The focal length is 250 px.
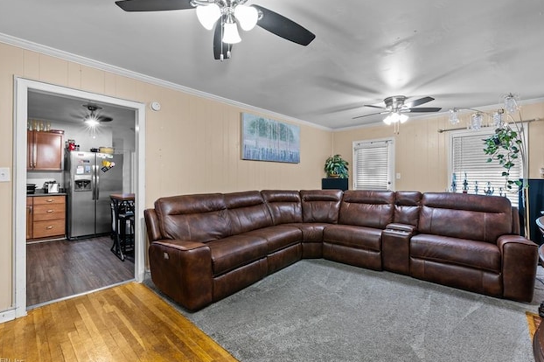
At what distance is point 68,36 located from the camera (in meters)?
2.25

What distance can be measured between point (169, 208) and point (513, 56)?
4.05 metres

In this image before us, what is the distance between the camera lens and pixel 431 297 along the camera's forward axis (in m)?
2.61

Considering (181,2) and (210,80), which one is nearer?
(181,2)

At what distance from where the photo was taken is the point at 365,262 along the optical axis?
345 centimetres

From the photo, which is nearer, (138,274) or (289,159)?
(138,274)

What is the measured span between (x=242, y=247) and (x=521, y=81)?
4.11m

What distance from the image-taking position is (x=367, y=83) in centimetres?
334

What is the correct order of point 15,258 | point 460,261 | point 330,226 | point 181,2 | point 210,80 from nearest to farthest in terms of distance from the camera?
1. point 181,2
2. point 15,258
3. point 460,261
4. point 210,80
5. point 330,226

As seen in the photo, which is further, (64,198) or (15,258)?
(64,198)

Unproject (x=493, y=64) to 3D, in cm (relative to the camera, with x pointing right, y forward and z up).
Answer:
(243, 273, 128)

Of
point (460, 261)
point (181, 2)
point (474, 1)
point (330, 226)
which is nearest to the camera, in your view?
point (181, 2)

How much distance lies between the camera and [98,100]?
2802 mm

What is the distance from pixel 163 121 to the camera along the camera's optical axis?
3334mm

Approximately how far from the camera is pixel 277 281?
9.98 ft

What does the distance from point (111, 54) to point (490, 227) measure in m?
4.72

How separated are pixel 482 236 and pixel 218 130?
152 inches

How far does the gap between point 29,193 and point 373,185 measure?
7.26 m

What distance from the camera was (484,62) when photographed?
269cm

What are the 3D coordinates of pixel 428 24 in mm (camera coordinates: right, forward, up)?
(1286, 2042, 1285)

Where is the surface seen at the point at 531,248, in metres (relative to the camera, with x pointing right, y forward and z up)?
(2.54, 2.45, -0.67)

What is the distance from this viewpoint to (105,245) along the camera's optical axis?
15.5 feet

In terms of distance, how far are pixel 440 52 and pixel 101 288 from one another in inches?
175
